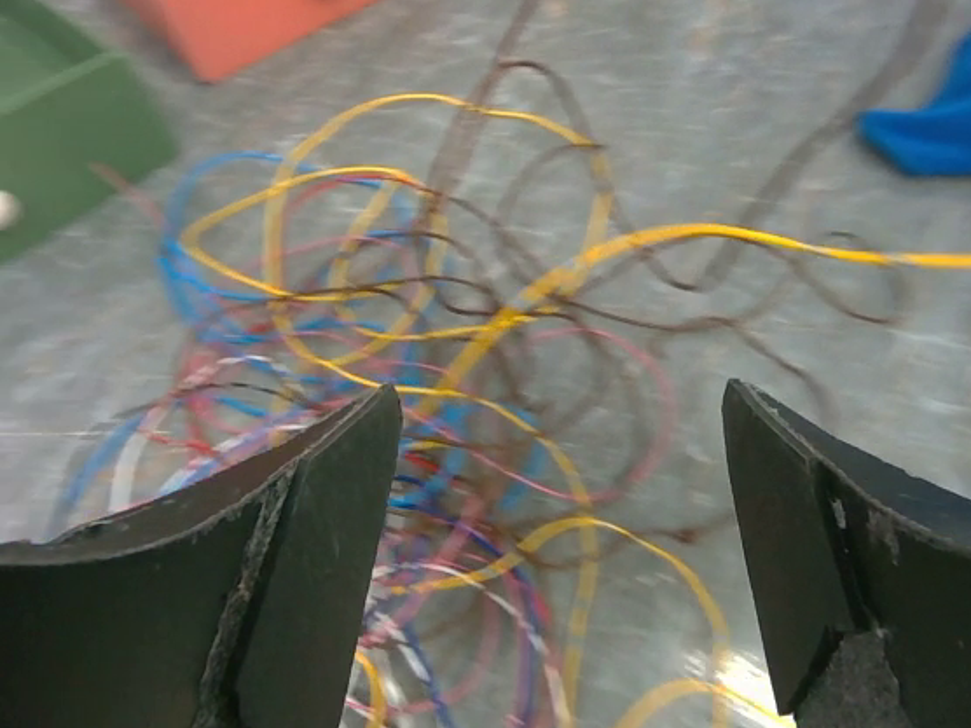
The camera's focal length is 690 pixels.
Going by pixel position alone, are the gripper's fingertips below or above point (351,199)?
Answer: below
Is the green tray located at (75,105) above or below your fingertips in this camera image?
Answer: above
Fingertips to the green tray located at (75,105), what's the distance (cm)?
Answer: approx 31.3 centimetres
